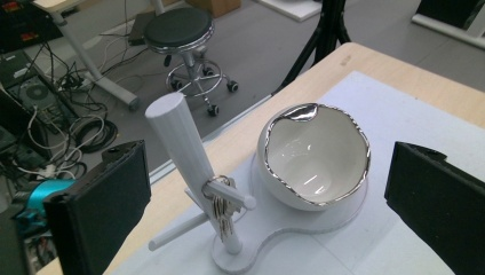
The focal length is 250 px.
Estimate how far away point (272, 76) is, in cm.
154.4
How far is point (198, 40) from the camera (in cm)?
104.8
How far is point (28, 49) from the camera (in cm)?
202.7
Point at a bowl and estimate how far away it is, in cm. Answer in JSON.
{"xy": [313, 149], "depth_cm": 35.1}
